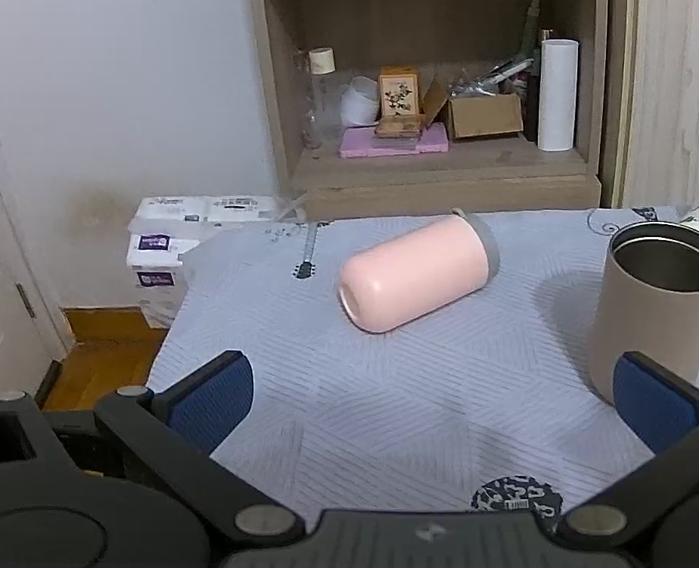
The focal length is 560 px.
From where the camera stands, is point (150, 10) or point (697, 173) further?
point (150, 10)

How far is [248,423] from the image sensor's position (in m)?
0.370

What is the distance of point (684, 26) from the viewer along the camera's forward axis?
606mm

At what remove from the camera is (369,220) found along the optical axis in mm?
565

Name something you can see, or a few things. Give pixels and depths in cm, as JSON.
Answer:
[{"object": "pink cup", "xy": [415, 274], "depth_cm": 41.1}, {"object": "beige metal-lined cup", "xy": [659, 305], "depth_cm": 27.3}, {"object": "pale patterned cloth", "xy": [420, 401], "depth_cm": 37.0}]

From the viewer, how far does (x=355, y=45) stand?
3.276 feet

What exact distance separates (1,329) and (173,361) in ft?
3.787

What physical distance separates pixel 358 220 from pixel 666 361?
343 millimetres

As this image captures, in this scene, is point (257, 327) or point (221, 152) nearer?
point (257, 327)

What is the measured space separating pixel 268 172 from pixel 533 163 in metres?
0.623

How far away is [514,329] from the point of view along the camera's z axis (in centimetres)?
41.7

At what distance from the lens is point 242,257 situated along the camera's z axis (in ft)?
1.762

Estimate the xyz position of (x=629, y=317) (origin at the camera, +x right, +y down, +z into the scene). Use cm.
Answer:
(15.8, 2.2, 29.3)

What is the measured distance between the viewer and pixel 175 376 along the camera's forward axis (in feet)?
1.355

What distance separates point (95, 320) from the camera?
1540 millimetres

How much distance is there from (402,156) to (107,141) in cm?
75.9

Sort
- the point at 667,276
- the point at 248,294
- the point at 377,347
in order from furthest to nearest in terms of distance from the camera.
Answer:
the point at 248,294
the point at 377,347
the point at 667,276

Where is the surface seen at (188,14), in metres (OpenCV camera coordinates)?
(-0.351, -0.547, 1.049)
